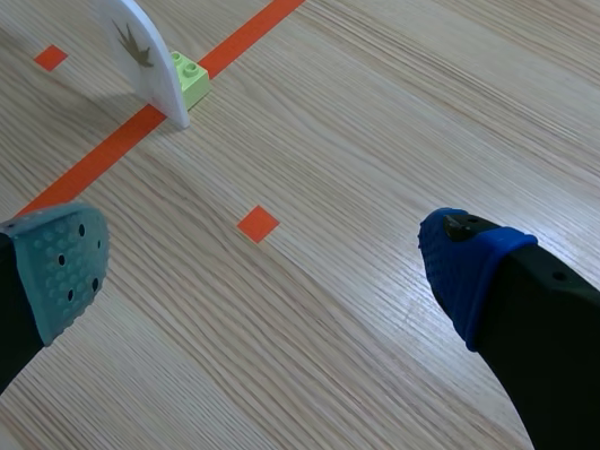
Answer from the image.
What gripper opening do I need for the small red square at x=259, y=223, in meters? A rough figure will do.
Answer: 0.02 m
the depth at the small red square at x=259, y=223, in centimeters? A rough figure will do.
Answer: 29 cm
